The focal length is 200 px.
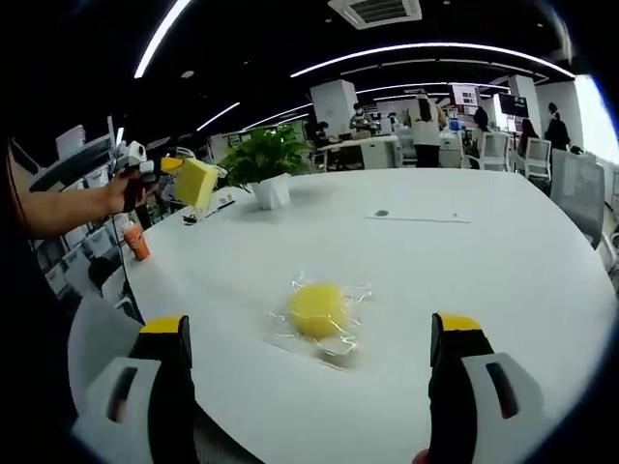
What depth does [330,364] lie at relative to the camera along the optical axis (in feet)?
0.710

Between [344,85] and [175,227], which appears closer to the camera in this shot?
[175,227]

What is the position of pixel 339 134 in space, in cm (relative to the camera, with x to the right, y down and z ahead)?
(75.4, -245.9, 491.7)

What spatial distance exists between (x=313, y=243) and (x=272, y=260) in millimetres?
111

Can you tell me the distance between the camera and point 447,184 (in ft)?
2.152

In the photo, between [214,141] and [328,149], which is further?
[214,141]

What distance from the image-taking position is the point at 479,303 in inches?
8.49

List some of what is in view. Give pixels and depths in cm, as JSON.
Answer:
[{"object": "potted plant", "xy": [267, 155], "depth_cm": 71.2}, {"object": "white table", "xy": [464, 260], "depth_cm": 30.3}, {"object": "round yellow silicone block", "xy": [318, 310], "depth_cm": 26.0}, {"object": "orange cup", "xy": [137, 242], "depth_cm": 65.5}, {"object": "flat square yellow block", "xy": [197, 181], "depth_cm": 34.2}]

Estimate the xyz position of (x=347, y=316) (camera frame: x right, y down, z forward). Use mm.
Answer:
(55, 133, 284)

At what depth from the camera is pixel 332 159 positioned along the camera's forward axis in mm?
3924

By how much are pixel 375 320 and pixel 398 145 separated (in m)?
3.197

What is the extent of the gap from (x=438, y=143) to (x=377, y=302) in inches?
102.51

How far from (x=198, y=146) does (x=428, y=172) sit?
640.4 cm

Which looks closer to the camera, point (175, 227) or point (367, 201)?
point (367, 201)

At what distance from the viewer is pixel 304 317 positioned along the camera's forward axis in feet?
0.849

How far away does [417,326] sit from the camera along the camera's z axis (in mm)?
230

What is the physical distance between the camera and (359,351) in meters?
0.225

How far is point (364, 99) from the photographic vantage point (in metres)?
5.490
